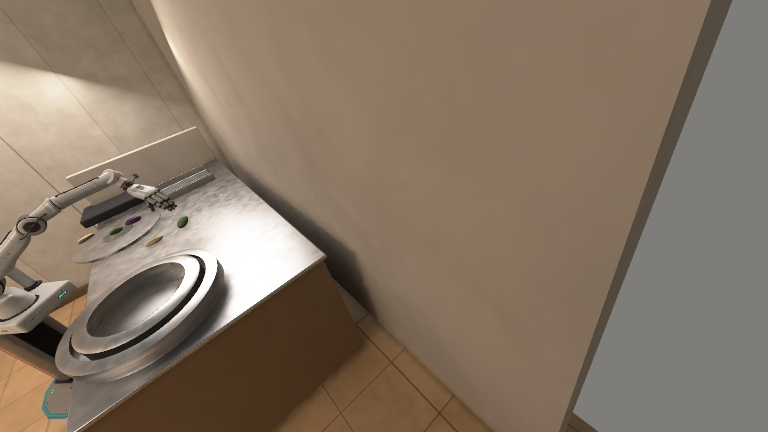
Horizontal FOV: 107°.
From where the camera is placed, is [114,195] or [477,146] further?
[114,195]

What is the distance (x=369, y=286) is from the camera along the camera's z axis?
1672mm

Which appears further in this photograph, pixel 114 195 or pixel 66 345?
pixel 114 195

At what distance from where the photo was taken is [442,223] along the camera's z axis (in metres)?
0.763

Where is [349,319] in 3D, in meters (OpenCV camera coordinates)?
(-0.202, 0.605, 1.700)

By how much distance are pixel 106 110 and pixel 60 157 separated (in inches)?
22.81

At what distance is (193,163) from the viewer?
9.482 feet

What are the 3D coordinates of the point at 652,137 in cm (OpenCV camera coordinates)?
(31.3, -9.2, 33.9)

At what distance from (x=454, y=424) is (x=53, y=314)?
395.9cm

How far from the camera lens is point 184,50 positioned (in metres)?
2.032

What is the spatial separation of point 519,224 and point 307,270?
40.87 inches

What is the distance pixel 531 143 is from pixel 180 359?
1.384m

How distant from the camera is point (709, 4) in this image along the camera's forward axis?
0.259 m

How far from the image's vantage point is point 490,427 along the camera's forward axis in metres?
1.380

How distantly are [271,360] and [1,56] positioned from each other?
3.251 meters

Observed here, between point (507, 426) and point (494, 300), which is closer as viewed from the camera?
point (494, 300)

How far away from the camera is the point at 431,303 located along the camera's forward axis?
111.1 centimetres

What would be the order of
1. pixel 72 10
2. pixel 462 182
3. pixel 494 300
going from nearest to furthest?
pixel 462 182 < pixel 494 300 < pixel 72 10

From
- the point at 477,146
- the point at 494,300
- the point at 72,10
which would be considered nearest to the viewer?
the point at 477,146

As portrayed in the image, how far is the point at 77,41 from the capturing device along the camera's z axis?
2.496 m

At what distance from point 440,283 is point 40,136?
3.682 metres

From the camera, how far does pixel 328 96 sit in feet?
2.815

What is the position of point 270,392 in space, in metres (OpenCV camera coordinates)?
(-0.586, 0.911, 1.500)
